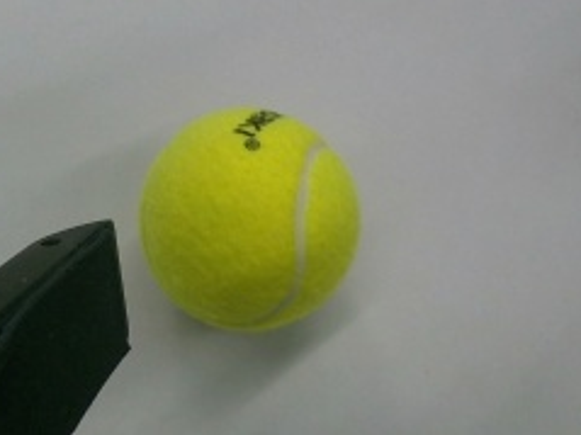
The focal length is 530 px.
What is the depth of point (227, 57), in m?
0.23
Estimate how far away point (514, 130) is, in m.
0.26
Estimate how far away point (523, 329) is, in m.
0.21
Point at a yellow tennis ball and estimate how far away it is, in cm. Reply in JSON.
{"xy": [251, 219], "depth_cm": 13.1}
